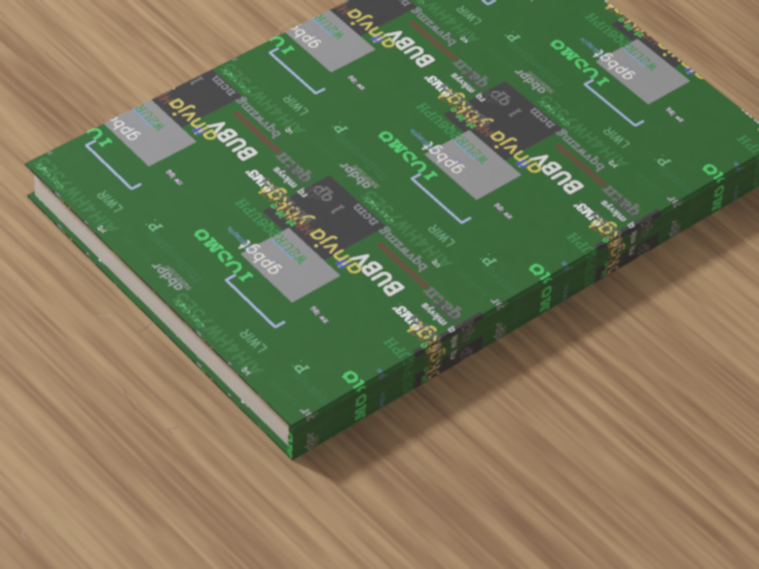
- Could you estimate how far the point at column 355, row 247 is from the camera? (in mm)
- 868 millimetres
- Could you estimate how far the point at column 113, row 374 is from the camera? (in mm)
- 850 millimetres
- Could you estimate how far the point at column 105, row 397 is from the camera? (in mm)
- 843 millimetres
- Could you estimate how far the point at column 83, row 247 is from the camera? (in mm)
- 882 millimetres
